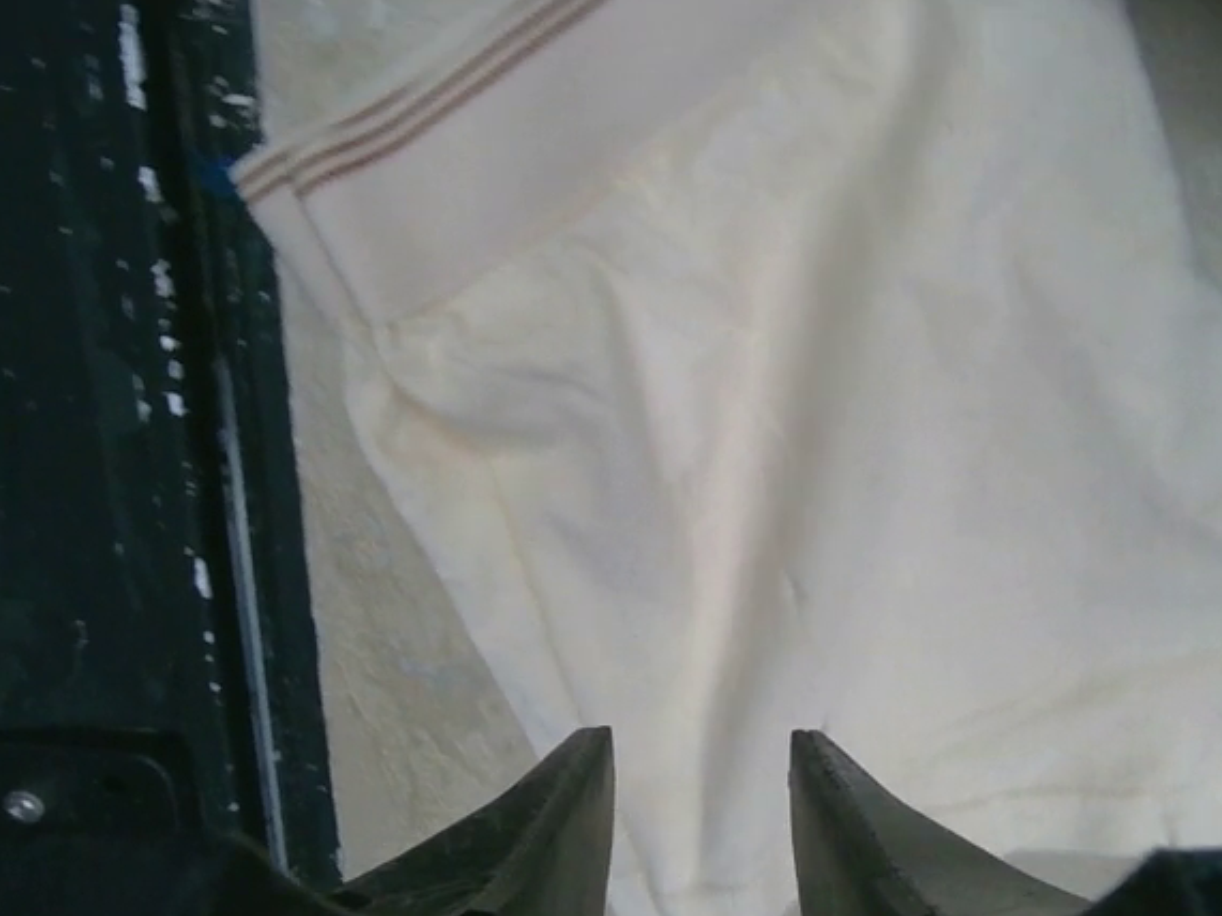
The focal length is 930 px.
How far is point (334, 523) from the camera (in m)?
0.219
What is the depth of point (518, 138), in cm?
18.7
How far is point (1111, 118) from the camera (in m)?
0.181
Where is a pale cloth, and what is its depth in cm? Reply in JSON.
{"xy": [814, 424], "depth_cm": 20.6}
